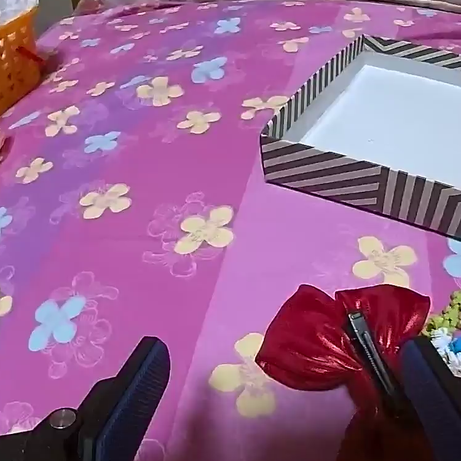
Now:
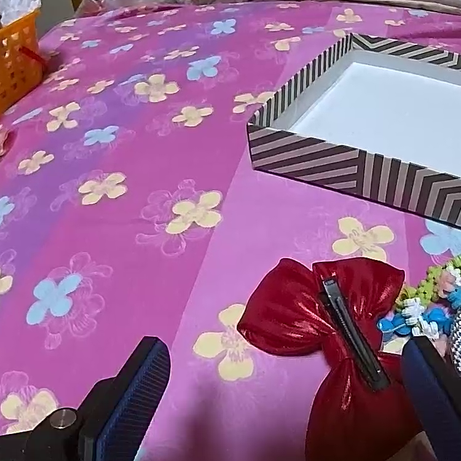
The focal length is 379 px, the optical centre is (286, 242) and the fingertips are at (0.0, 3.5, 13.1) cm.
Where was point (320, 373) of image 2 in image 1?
[347, 412]
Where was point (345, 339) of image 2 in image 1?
[372, 375]
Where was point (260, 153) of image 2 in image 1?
[274, 166]
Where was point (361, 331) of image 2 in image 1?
[389, 366]
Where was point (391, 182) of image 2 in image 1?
[414, 200]
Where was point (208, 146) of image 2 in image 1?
[217, 156]
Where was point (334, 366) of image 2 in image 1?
[361, 404]
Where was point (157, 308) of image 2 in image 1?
[169, 336]
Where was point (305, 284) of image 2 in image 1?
[327, 315]
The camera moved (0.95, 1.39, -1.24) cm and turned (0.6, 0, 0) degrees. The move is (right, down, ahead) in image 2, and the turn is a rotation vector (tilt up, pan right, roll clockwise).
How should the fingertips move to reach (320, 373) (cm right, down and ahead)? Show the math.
In image 1: (347, 412)
Lens distortion: too large to triangulate
Depth ≈ 16.2 cm
Right of the camera ≈ 1.5 cm
Down from the camera ≈ 5.9 cm
Offset = (right, down, depth) − fingertips = (1.5, 5.9, 16.2) − (0.0, 3.5, 13.1) = (1.5, 2.4, 3.1) cm
Between the fingers? no
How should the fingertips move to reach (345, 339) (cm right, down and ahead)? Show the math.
In image 1: (372, 375)
Lens distortion: too large to triangulate
Depth ≈ 14.9 cm
Right of the camera = (x − centre x) × depth ÷ focal length = (345 − 286) × 14.9 ÷ 379 = 2.3 cm
Down from the camera = (y − centre y) × depth ÷ focal length = (339 − 242) × 14.9 ÷ 379 = 3.8 cm
Offset = (right, down, depth) − fingertips = (2.3, 3.8, 14.9) − (0.0, 3.5, 13.1) = (2.3, 0.3, 1.8) cm
Between the fingers? no
